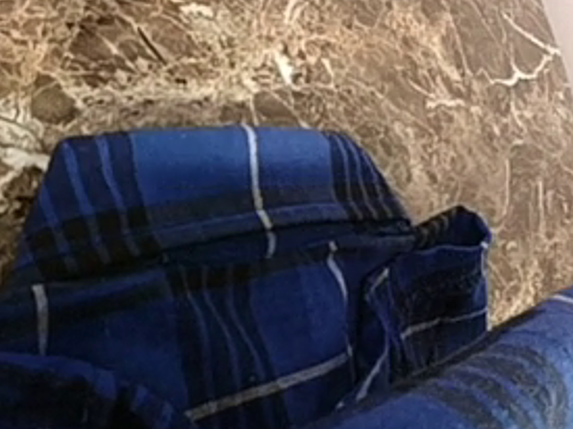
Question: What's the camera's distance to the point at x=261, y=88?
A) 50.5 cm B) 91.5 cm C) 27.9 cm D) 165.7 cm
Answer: C

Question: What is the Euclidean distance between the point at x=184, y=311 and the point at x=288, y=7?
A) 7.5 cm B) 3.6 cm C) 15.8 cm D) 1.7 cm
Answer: C

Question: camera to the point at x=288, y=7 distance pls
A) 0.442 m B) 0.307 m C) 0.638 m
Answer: B

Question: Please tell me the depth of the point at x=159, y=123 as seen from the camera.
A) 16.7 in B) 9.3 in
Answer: B

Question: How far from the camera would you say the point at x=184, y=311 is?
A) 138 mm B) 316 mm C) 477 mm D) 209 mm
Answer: D

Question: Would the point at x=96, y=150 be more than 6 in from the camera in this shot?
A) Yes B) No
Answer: A

